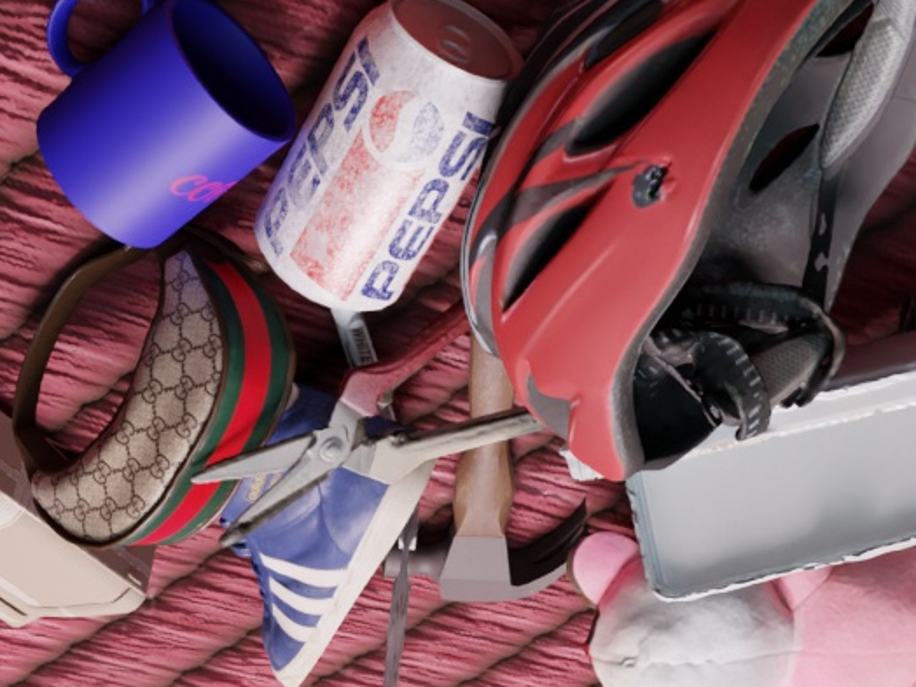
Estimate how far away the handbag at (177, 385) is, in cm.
78.1
